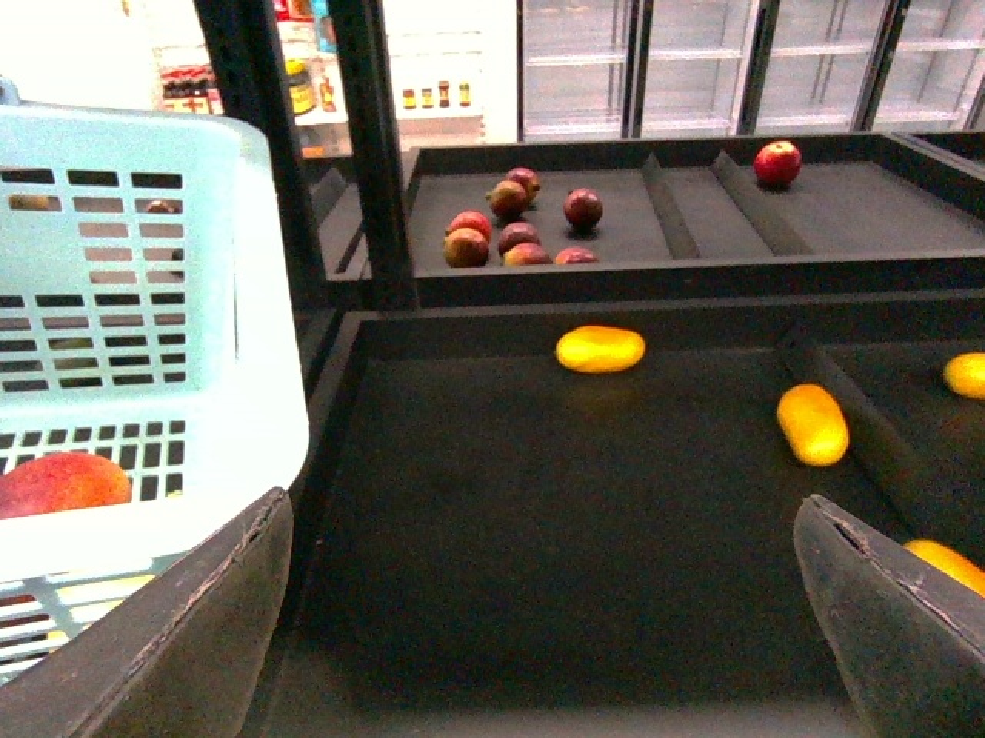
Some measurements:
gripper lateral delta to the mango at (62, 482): left by 23 centimetres
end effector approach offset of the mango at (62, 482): 17 centimetres
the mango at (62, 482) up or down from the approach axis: down
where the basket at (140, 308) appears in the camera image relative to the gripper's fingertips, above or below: above
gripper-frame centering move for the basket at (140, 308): left by 23 centimetres / down by 8 centimetres
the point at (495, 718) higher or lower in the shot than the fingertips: lower
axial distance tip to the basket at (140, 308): 27 centimetres
